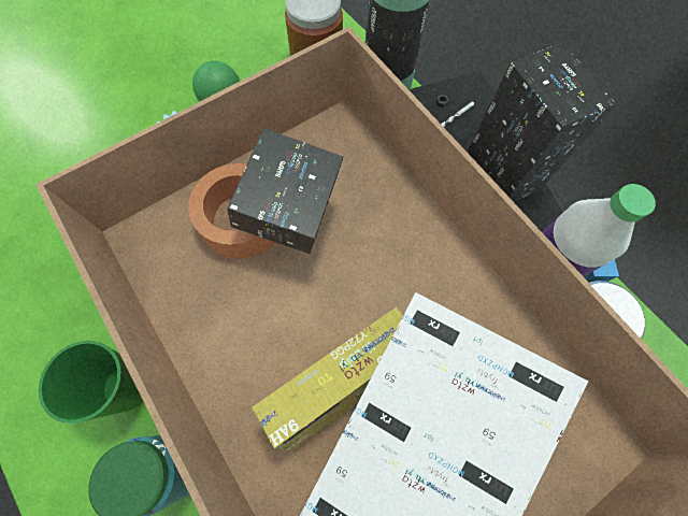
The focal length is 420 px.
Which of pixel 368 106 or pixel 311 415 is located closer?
pixel 311 415

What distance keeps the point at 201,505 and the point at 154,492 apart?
0.134 ft

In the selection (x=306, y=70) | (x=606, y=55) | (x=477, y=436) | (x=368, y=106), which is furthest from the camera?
(x=606, y=55)

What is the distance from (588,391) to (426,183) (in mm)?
317

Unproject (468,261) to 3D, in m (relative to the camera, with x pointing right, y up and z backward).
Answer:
(0.159, -0.005, -0.538)

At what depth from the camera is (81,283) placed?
525 millimetres

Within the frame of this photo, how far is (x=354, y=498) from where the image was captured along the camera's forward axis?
365 millimetres

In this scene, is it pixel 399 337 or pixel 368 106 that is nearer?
pixel 399 337

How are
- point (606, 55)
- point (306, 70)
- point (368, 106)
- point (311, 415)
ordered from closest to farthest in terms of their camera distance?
point (311, 415)
point (306, 70)
point (368, 106)
point (606, 55)

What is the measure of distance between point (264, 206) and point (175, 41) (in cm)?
41.9

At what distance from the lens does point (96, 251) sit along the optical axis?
1.548ft

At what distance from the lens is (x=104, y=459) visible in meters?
0.35

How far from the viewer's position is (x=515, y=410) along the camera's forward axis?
352mm

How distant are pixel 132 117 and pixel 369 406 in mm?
533

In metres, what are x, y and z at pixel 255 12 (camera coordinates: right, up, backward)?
(-0.147, 0.406, -0.694)

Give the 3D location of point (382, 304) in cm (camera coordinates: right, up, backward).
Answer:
(4.7, -5.8, -51.6)

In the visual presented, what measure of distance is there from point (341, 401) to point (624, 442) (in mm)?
329

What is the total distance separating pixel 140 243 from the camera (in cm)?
54.1

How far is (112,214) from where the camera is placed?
0.53 meters

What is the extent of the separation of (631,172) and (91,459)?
1650 mm

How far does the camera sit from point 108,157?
457mm

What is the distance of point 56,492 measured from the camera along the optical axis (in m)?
0.44

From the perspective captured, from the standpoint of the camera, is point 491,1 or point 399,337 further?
point 491,1
